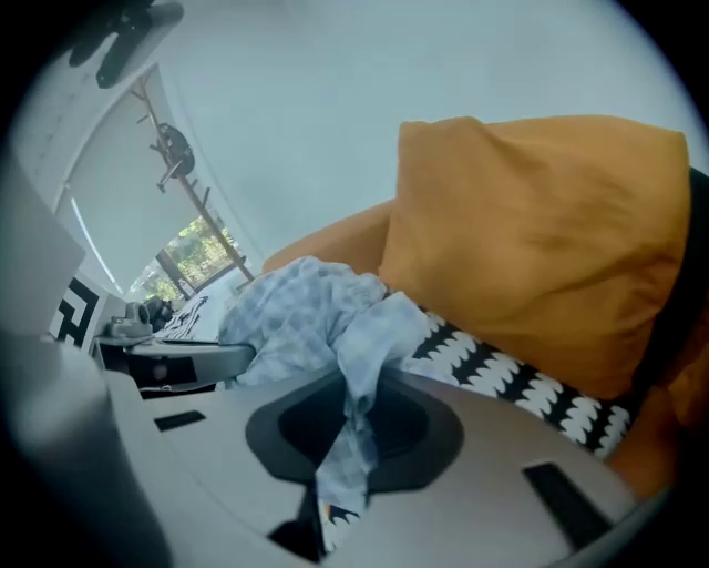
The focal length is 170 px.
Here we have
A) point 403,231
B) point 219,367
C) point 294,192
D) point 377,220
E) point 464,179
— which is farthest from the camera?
point 294,192

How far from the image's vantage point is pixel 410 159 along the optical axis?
0.26 m

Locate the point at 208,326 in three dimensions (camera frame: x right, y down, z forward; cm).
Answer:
(-81.9, 22.6, 73.6)

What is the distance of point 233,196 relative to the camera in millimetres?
863

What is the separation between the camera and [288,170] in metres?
0.89

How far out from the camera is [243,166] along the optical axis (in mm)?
797

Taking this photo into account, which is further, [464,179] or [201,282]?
[201,282]

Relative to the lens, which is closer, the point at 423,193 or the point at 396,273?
the point at 423,193

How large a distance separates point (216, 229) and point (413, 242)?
79.6 centimetres

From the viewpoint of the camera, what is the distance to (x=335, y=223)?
0.37 metres

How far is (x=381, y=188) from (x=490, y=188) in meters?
1.06

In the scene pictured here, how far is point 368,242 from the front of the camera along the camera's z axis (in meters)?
0.36

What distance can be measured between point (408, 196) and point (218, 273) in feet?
5.24

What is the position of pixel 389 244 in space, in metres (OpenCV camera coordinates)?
(0.066, -0.086, 0.345)

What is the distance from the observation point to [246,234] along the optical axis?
1.00m

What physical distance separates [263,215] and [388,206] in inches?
38.13

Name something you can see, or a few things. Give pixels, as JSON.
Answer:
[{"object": "orange cushion", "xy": [532, 244]}]

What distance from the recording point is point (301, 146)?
83.8cm
